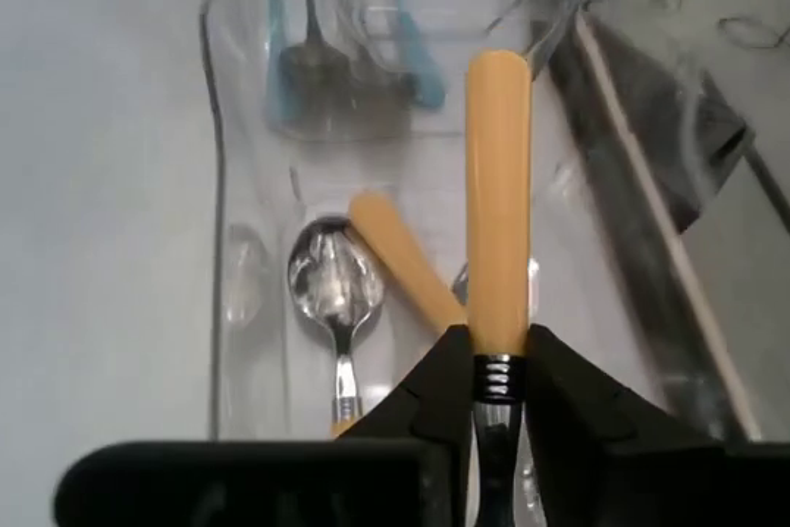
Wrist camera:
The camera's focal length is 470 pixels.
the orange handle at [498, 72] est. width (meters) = 0.014
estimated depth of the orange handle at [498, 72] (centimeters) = 10.6
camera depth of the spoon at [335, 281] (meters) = 0.212
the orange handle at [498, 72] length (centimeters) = 6.7
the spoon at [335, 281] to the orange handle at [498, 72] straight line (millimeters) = 132
